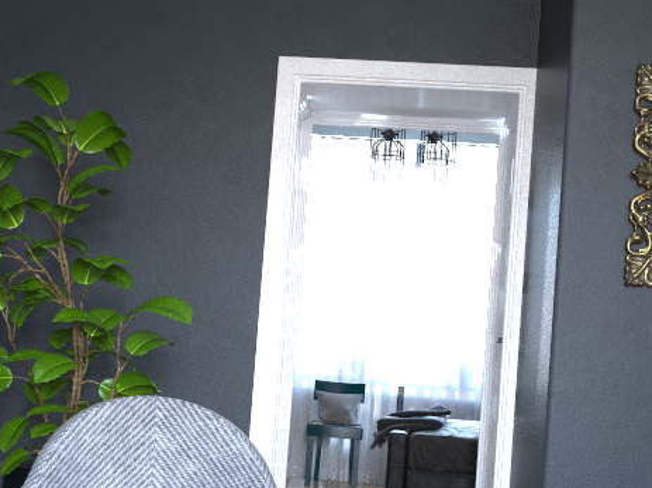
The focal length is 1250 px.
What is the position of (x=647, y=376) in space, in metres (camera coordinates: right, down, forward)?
(1.09, 0.45, 4.34)

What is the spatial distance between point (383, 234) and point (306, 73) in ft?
15.0

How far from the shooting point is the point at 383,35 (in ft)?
18.6

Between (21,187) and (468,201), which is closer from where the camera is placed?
(21,187)

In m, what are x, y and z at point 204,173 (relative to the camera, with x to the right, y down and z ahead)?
(-0.55, -0.32, 5.64)

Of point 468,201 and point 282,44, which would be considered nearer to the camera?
point 282,44

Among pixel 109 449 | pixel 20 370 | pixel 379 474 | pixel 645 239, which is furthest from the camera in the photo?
pixel 379 474

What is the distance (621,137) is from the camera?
174 inches

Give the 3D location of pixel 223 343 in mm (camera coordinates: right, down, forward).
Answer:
(-461, 448, 5561)

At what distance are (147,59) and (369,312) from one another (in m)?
4.74

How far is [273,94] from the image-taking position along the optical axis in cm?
567

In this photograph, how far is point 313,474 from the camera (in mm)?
9984

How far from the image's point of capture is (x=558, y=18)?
4.91 m

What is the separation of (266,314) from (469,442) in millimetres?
2237

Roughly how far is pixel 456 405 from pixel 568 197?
5.75 m

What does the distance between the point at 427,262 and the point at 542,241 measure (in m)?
5.21

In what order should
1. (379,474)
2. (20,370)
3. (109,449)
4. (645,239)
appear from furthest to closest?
(379,474), (20,370), (645,239), (109,449)

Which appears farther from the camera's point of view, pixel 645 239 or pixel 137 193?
pixel 137 193

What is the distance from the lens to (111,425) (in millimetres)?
2418

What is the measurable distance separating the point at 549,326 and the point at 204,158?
1.92m

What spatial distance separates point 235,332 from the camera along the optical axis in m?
5.57

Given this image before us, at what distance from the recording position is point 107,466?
2397mm

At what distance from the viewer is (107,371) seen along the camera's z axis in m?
5.57
